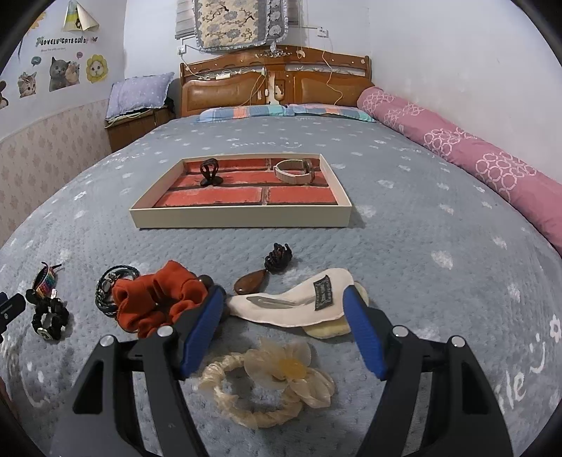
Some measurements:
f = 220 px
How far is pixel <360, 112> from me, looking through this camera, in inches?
53.6 in
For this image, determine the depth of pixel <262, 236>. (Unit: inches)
11.0 in
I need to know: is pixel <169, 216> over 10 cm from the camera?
yes
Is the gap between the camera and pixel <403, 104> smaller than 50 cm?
no
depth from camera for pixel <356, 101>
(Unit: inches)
61.3 in
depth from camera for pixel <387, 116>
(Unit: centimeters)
115.9 cm
